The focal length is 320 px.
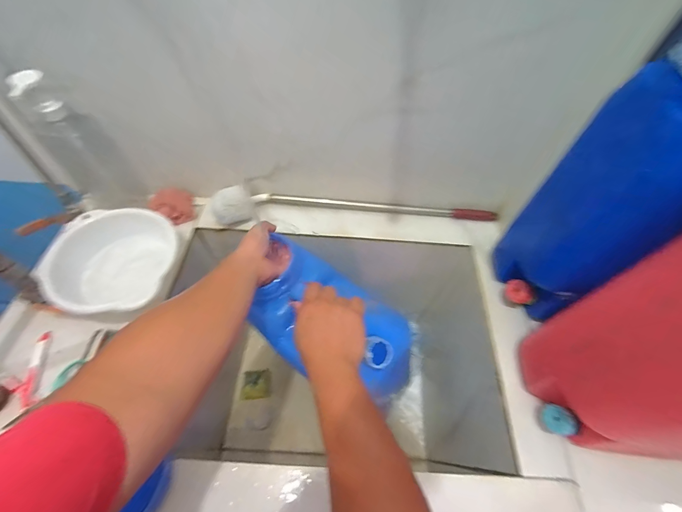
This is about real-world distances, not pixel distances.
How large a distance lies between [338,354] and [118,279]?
47.0 cm

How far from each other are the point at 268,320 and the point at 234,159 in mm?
319

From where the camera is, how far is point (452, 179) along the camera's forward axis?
63.5 cm

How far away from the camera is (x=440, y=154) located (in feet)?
1.965

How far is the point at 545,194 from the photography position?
48.0 cm

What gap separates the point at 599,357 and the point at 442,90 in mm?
428

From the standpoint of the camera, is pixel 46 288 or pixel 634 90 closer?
pixel 634 90

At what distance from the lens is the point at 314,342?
39.9 cm

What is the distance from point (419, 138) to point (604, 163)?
0.912 feet

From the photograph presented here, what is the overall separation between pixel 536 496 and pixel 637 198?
396mm

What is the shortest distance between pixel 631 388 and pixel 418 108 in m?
0.465

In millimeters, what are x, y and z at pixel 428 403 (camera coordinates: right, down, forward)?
(233, 391, 848)

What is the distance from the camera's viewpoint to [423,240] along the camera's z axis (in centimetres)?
66.9

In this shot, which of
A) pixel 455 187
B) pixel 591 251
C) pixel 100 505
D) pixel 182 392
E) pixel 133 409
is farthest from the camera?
pixel 455 187

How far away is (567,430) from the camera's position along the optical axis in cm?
43.3

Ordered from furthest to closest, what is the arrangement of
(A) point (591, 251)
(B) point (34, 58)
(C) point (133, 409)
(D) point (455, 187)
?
(D) point (455, 187) → (B) point (34, 58) → (A) point (591, 251) → (C) point (133, 409)

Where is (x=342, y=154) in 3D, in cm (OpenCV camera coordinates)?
(0.2, -19.7, 62.4)

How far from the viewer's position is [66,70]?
0.479 metres

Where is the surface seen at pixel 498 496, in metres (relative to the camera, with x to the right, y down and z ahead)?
(0.213, 0.326, 0.434)

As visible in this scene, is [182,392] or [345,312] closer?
[182,392]

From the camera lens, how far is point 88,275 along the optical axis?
0.588 m

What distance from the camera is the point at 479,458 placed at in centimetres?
69.8

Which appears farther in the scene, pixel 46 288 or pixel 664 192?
pixel 46 288
